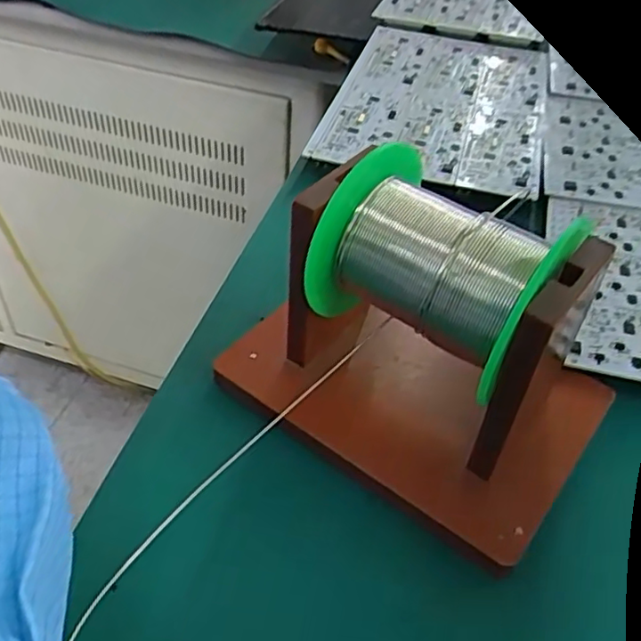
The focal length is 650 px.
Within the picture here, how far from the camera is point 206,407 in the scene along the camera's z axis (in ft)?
0.866

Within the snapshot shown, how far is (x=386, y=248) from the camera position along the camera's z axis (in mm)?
229

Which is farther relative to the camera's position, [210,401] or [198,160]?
[198,160]

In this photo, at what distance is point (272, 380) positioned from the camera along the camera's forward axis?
0.271 m

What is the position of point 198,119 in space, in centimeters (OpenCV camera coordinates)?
(-13.3, -21.9, 71.5)

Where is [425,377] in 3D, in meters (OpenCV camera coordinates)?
(0.045, 0.024, 0.276)

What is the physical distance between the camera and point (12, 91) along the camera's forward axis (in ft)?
2.559

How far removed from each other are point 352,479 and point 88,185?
0.709m

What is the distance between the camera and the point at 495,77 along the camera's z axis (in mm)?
455

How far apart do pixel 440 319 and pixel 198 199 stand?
2.032 ft

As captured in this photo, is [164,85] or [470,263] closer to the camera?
[470,263]

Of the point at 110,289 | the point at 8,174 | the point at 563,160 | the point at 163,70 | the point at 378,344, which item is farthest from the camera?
the point at 110,289

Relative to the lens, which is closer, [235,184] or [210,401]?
[210,401]

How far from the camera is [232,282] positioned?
31.8 cm

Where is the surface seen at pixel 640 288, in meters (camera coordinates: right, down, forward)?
(0.151, -0.015, 0.309)

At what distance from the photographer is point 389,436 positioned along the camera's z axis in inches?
10.72

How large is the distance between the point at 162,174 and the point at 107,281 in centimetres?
23.1

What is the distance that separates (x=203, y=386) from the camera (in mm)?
270

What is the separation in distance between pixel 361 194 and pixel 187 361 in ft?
0.359

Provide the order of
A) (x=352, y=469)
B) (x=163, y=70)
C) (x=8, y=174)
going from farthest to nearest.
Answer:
(x=8, y=174) > (x=163, y=70) > (x=352, y=469)

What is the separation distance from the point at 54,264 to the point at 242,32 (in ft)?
1.722

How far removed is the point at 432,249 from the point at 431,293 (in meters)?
0.015

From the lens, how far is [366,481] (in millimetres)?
244
